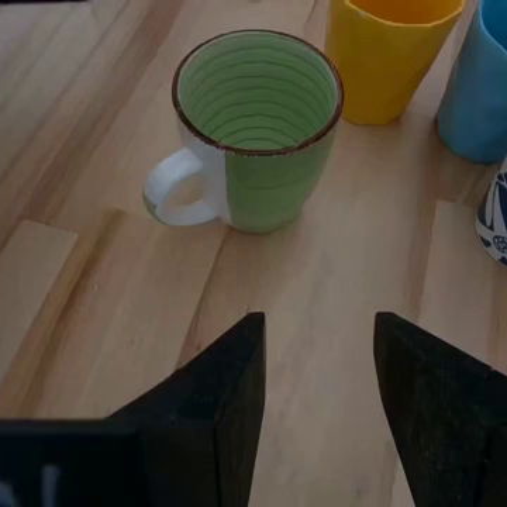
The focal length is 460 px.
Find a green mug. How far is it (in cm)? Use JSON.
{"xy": [252, 134], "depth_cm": 28.8}
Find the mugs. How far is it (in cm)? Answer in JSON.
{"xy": [271, 180], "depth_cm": 23.4}
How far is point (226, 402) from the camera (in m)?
0.065
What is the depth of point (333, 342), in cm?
28.6
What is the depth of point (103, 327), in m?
0.278
